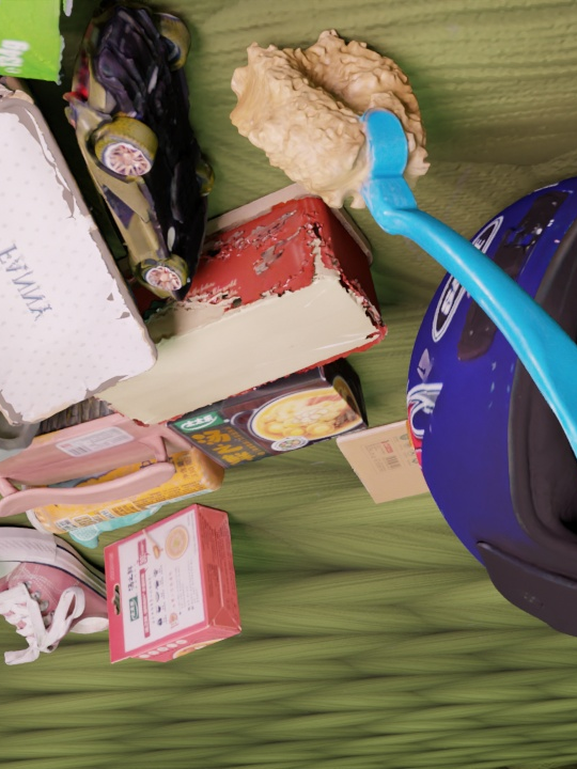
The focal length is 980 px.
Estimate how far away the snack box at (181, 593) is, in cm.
88.7
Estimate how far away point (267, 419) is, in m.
0.635
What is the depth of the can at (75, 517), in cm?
73.4
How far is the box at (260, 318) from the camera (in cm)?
55.0
